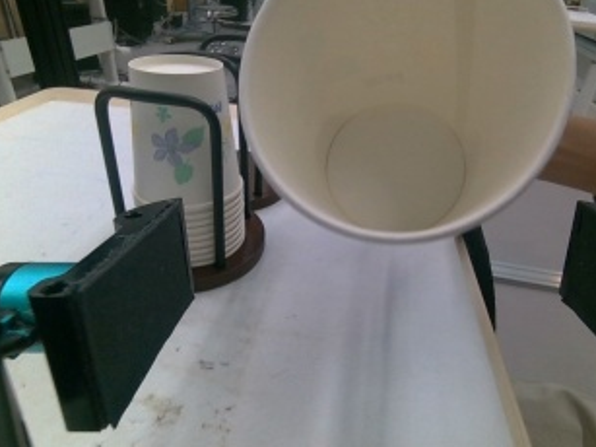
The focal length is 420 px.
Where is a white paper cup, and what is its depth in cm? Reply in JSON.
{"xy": [408, 74], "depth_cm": 13.7}
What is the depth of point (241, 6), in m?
3.594
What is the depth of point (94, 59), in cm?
245.1
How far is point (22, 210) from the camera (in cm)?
33.9
